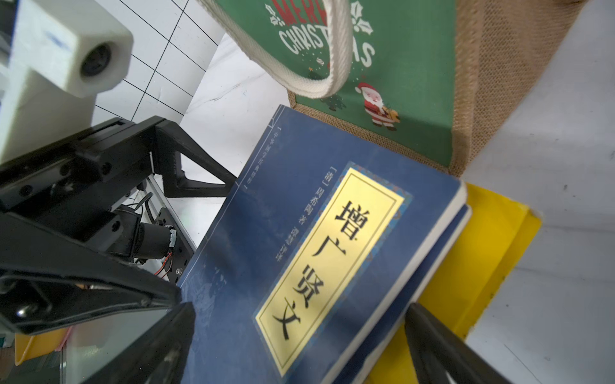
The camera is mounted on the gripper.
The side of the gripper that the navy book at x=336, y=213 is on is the right.
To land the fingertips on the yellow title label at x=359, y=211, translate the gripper 0.03m to the right, 0.04m up and 0.02m forward.
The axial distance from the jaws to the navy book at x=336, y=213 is 0.03m.
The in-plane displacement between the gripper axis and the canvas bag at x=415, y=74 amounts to 0.07m to the right and 0.09m up.
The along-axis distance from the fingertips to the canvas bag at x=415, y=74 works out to 0.09m.
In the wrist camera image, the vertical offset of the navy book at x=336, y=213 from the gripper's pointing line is 0.03m up.
